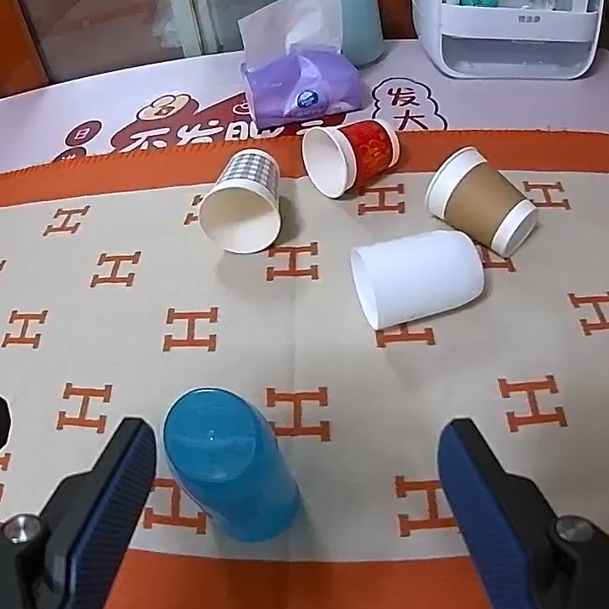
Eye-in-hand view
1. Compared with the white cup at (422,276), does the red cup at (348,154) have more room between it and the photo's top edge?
no
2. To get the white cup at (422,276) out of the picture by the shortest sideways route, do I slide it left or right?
right
